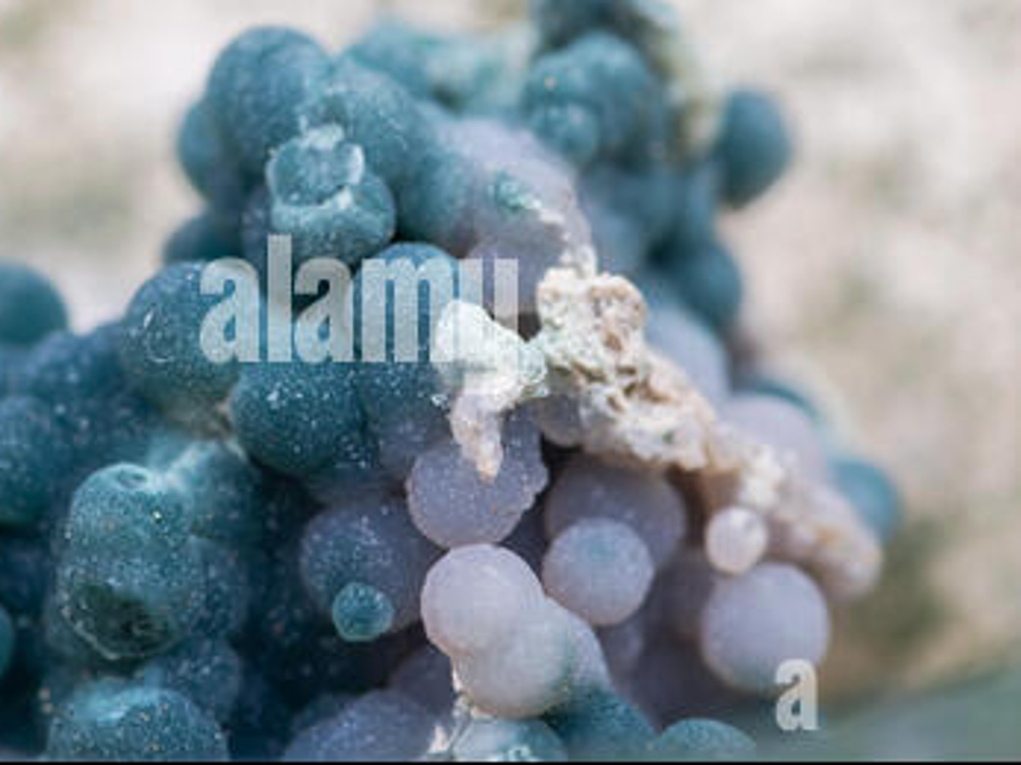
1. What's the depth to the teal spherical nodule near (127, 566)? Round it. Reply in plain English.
The distance from the camera to the teal spherical nodule near (127, 566) is 4 inches.
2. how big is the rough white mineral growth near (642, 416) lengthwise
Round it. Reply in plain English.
In real life, the rough white mineral growth near (642, 416) is about 1 inch long.
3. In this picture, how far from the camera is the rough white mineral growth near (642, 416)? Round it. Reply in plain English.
The rough white mineral growth near (642, 416) is at a depth of 5 inches.
